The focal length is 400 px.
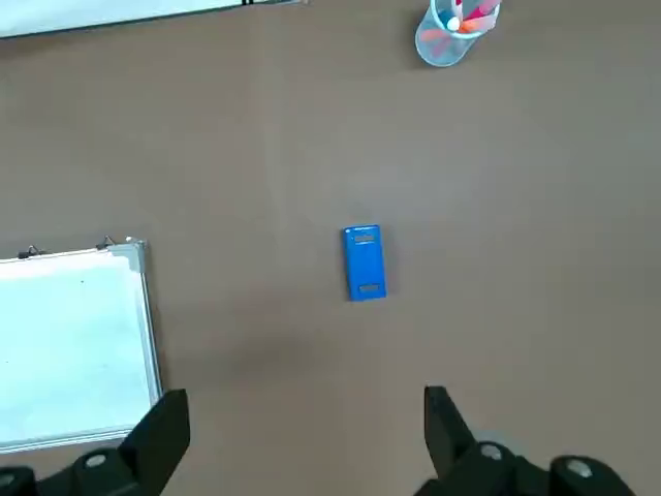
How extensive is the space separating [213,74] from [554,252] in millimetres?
594

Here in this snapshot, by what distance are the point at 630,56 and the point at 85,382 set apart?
3.217 feet

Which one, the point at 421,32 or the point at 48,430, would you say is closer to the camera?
the point at 421,32

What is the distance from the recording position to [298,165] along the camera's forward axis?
24.13 inches

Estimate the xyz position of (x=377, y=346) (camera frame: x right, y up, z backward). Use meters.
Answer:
(0.071, -0.151, -0.625)

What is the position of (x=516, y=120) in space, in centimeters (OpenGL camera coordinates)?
(28.6, 20.0, -61.5)

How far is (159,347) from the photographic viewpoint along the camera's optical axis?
62.0 cm

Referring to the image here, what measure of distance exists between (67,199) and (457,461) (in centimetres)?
68.3

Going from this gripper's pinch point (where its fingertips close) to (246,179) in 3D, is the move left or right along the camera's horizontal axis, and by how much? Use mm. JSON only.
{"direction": "left", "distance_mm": 122}

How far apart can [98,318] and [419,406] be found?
0.515m

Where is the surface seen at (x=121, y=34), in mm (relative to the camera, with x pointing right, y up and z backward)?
(-320, 327, -602)

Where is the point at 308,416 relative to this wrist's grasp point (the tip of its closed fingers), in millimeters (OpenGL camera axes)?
(-29, -208, -471)

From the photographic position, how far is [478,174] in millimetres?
617

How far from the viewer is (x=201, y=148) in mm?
610

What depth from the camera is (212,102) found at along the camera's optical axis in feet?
1.994

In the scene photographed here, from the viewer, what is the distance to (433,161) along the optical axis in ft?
2.020

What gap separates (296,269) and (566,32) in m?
0.553

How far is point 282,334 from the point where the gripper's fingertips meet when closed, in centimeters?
47.7

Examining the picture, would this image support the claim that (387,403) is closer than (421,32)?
No

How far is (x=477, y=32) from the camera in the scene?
0.515m

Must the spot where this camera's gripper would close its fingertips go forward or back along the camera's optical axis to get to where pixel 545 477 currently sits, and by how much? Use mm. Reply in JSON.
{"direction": "back", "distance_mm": 59}

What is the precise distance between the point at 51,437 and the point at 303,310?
1.435 feet

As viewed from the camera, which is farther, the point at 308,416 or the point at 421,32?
the point at 308,416

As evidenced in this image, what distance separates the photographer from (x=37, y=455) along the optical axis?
2.038ft

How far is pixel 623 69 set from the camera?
2.013ft
